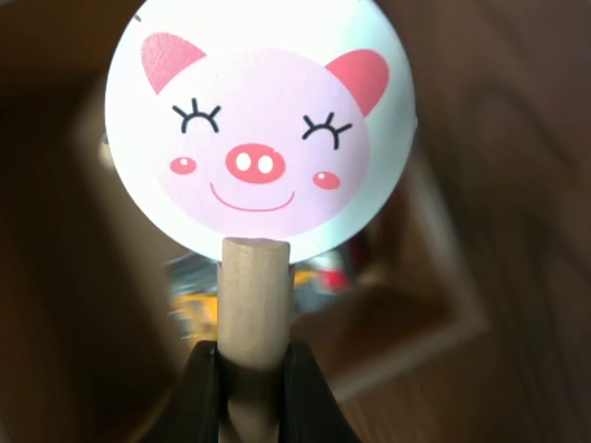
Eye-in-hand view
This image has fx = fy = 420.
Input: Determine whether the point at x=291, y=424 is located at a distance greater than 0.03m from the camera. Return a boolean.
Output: True
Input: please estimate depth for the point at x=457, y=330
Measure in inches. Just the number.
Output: 7.0
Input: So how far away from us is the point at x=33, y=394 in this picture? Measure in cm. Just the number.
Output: 16.8
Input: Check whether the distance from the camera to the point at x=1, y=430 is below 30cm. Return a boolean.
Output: True
